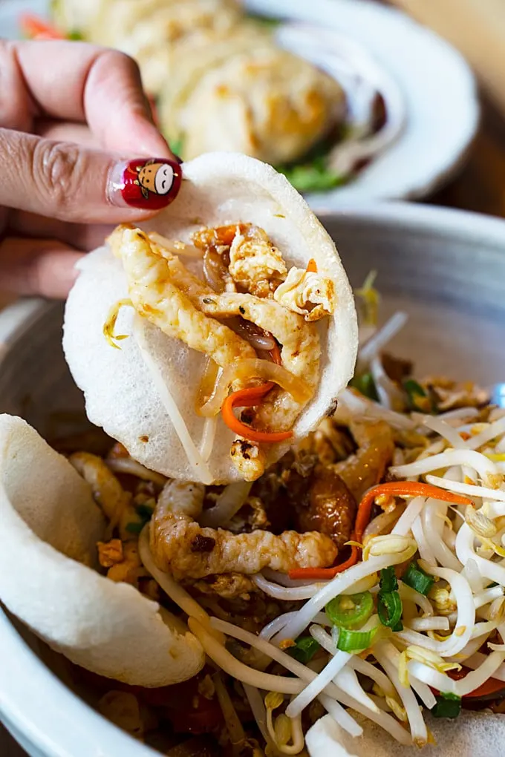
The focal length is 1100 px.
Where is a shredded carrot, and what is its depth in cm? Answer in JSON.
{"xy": [365, 519], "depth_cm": 25.2}
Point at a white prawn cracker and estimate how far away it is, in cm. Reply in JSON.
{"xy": [168, 362], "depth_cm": 23.5}
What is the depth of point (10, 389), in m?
0.27
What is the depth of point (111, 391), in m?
0.23
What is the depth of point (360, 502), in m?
0.26
